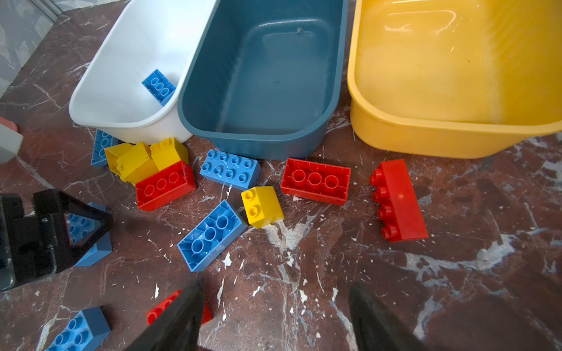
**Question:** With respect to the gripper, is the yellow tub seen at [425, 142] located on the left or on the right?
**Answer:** right

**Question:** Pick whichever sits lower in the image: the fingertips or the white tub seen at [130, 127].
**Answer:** The fingertips.

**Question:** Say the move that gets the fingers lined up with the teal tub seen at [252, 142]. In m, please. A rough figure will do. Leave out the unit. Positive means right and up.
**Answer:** -0.02, 0.03

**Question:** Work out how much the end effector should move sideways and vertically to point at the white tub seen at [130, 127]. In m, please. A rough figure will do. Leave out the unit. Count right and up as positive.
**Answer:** -0.16, 0.04

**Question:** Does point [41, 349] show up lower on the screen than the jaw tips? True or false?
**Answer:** True.

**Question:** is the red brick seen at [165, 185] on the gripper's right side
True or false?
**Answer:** False.

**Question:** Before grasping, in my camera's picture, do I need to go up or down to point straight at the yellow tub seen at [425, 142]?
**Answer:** up

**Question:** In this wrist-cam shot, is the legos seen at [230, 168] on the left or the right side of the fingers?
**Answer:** left

